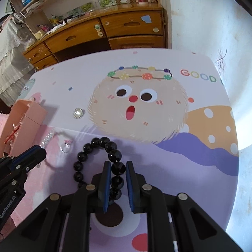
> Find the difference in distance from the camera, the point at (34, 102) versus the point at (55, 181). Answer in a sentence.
The difference in camera distance, the point at (34, 102) minus the point at (55, 181), is 0.031 meters.
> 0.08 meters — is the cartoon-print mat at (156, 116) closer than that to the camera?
No
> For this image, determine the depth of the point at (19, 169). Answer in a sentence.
The distance between the lens and the point at (19, 169) is 0.089 meters.
